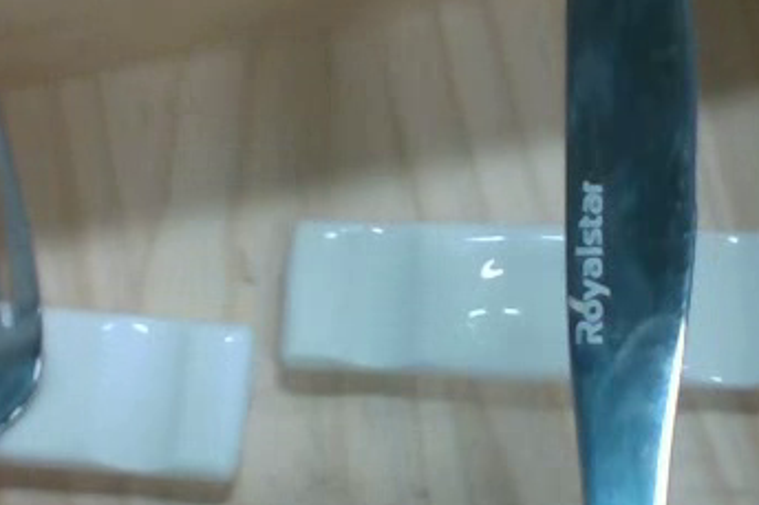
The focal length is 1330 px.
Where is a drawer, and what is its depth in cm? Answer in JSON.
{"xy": [232, 54], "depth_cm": 31.8}
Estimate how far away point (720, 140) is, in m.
0.308
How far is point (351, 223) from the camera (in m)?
0.305
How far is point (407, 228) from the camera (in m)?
0.304
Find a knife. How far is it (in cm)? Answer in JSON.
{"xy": [629, 192], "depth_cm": 17.6}
